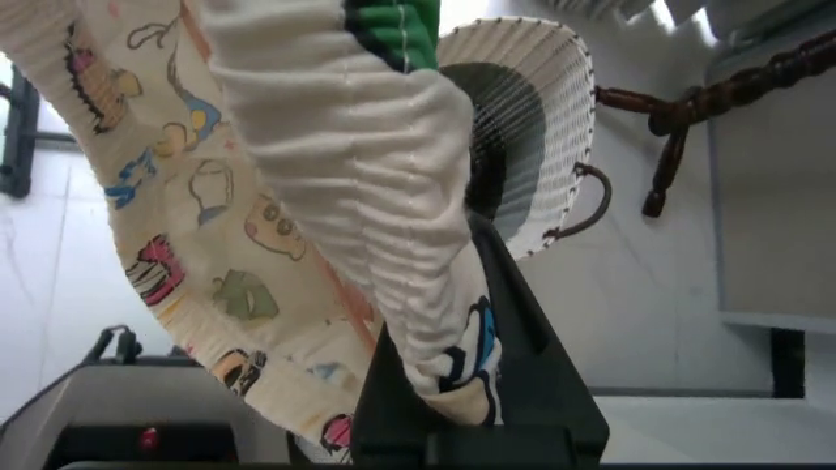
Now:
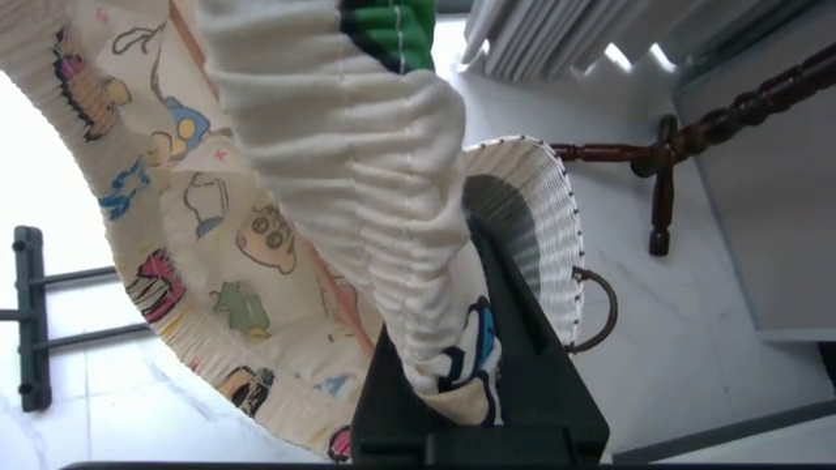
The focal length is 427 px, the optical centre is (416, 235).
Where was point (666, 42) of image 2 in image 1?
[714, 10]
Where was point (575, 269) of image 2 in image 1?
[577, 165]
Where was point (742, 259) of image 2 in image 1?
[727, 241]
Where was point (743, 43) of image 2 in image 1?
[792, 27]
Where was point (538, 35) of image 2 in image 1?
out of view
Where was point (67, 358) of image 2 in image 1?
[54, 155]
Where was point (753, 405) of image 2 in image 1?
[697, 376]
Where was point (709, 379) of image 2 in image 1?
[665, 344]
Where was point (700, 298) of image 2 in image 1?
[677, 268]
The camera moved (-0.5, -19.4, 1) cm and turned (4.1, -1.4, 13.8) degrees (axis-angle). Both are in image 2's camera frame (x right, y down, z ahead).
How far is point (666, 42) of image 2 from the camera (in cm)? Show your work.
Same point in image 1: (714, 10)
Lens distortion: small
Without the rotation = (714, 10) rotated by (-4.1, 1.4, -13.8) degrees = (660, -19)
Parallax in y = -19 - 42 = -61 px
Pixels from centre = -19 - 235 = -254 px
Depth = (focal length × move down - pixels from centre × move ahead) / parallax = (427 × (-19.4) - (-254) × 1) / (-61) = (-8283.8 - (-254)) / (-61) = -8029.8 / (-61) = 131.6 cm
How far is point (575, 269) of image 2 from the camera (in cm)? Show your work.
Same point in image 1: (577, 165)
Lens distortion: small
Without the rotation = (577, 165) rotated by (-4.1, 1.4, -13.8) degrees = (569, 158)
Parallax in y = 158 - 269 = -111 px
Pixels from centre = 158 - 235 = -77 px
Depth = (focal length × move down - pixels from centre × move ahead) / parallax = (427 × (-19.4) - (-77) × 1) / (-111) = (-8283.8 - (-77)) / (-111) = -8206.8 / (-111) = 73.9 cm
